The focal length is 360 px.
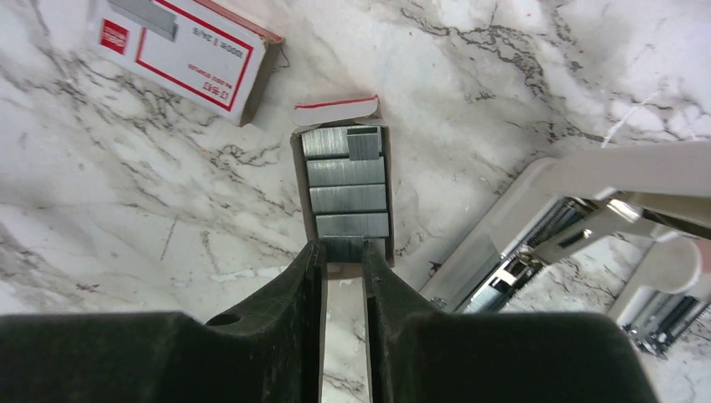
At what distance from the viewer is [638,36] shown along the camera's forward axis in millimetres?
138

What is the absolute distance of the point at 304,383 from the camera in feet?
0.27

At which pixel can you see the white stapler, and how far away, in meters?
[578,197], 0.123 meters

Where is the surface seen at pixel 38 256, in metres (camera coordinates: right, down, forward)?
(-0.182, 0.030, 0.205)

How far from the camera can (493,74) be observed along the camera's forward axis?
0.485 ft

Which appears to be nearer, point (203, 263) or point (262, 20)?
point (262, 20)

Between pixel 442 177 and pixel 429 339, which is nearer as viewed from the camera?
pixel 429 339

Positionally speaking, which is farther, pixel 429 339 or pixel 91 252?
pixel 91 252

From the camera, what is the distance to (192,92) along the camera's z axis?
0.476ft

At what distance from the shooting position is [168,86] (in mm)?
146

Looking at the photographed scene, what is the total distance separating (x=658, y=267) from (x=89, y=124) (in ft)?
0.90

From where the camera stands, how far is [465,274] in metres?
0.17

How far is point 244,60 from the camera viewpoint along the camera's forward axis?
138 millimetres

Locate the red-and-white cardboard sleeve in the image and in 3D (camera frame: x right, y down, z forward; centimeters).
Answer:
(180,54), at (-6.9, -5.8, 14.0)

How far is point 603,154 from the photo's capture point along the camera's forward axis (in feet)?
0.39

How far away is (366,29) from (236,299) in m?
0.15

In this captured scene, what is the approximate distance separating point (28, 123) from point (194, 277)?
0.11 m

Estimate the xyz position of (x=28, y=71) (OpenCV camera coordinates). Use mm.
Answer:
(-150, -60, 164)

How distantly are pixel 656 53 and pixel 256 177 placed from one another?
17.5 centimetres
